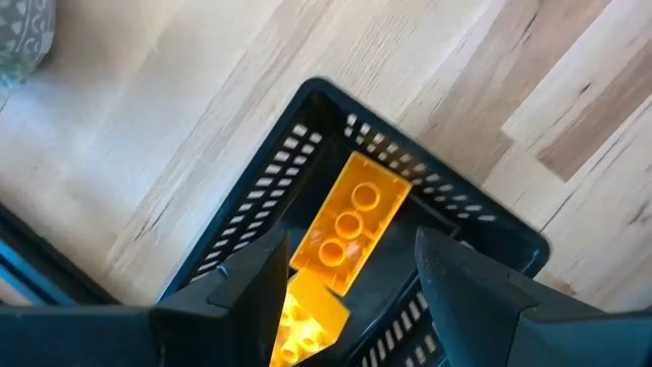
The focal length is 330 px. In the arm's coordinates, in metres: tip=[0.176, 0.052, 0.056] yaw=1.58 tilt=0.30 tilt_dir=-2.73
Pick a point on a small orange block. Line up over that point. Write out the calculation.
Small orange block: pixel (368, 195)
Going straight down, the gripper lands at: (362, 218)
Gap right in the image: about 0.003 m
Gap up in the image: about 0.012 m
Image right, in the arm's axes = (cos(yaw), sin(yaw)) = (cos(1.58), sin(1.58)) = (-0.009, 1.000)
Image up, in the arm's axes = (-sin(yaw), cos(yaw)) = (-1.000, -0.009)
Move = gap right * image right + gap up * image up = 0.003 * (-0.009, 1.000) + 0.012 * (-1.000, -0.009) = (-0.012, 0.003) m
Target = tip + move = (0.176, 0.052) + (-0.012, 0.003) = (0.164, 0.055) m
Length of the move = sqrt((-0.012)^2 + 0.003^2) = 0.012 m
Lined up to begin with (within 0.02 m)? 0.012 < 0.02, so yes
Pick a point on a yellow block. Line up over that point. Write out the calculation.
Yellow block: pixel (316, 315)
Going straight down, the gripper lands at: (362, 218)
Gap right in the image: about -0.019 m
Gap up in the image: about -0.040 m
Image right, in the arm's axes = (cos(yaw), sin(yaw)) = (cos(1.58), sin(1.58)) = (-0.009, 1.000)
Image up, in the arm's axes = (-sin(yaw), cos(yaw)) = (-1.000, -0.009)
Move = gap right * image right + gap up * image up = -0.019 * (-0.009, 1.000) + (-0.040) * (-1.000, -0.009) = (0.040, -0.019) m
Target = tip + move = (0.176, 0.052) + (0.040, -0.019) = (0.216, 0.033) m
Length of the move = sqrt(0.040^2 + (-0.019)^2) = 0.044 m
Lined up to begin with (within 0.02 m)? 0.044 >= 0.02, so no
